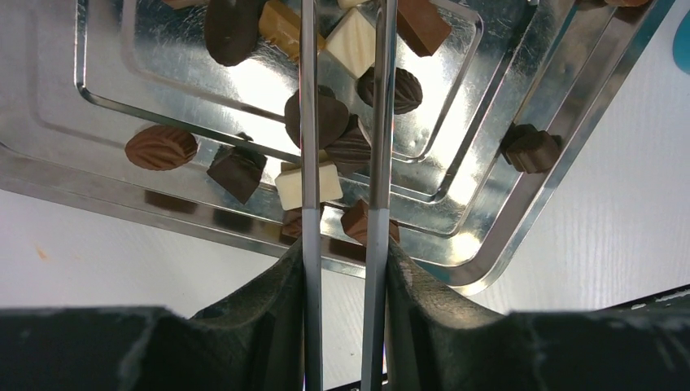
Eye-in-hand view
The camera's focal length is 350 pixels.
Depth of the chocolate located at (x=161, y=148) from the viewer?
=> Maybe 19 cm.
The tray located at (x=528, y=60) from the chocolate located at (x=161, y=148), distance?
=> Around 21 cm.
